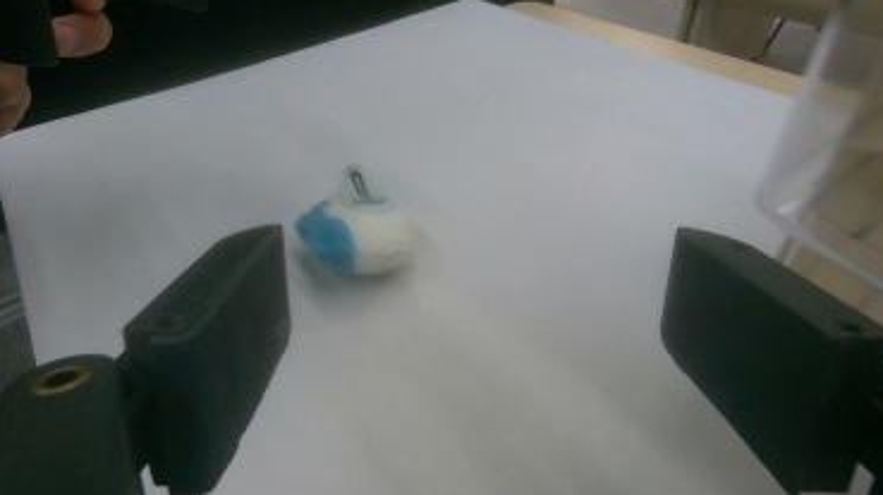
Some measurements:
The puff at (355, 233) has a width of 52 millimetres.
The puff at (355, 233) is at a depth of 247 millimetres.
